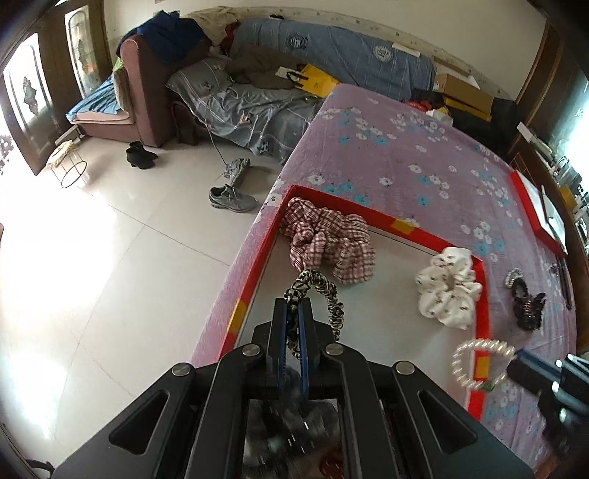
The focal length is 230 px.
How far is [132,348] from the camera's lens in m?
0.770

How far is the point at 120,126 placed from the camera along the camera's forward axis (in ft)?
4.073

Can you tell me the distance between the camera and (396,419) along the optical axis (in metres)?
0.052

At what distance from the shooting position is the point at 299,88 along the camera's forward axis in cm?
115.1

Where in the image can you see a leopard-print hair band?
(324, 291)

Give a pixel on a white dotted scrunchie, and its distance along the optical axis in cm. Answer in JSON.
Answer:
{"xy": [447, 291], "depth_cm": 18.4}

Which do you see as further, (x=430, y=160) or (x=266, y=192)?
(x=266, y=192)

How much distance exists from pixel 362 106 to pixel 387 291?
1.371 feet

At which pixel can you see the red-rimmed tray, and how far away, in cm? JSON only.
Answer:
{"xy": [401, 225], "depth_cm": 22.3}

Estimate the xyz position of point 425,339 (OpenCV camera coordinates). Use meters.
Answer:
(0.133, 0.094, 0.185)

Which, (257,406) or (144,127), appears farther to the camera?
(144,127)

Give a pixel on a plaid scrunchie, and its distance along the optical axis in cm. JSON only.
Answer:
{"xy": [328, 240], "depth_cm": 18.6}

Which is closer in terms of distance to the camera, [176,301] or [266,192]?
[176,301]

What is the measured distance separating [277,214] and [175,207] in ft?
3.896

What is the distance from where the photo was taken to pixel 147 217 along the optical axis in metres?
1.114

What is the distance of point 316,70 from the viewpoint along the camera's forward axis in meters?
1.109

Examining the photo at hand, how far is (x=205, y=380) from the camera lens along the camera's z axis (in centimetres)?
7.0

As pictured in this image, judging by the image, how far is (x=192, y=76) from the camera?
1.027 meters

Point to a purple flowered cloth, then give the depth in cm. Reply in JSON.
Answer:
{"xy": [405, 147], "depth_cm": 36.2}

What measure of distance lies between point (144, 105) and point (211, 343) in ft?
5.262

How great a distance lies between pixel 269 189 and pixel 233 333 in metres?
1.197

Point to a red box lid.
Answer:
(534,210)

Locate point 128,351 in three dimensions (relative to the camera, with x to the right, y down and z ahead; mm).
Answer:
(-766, 488, 758)
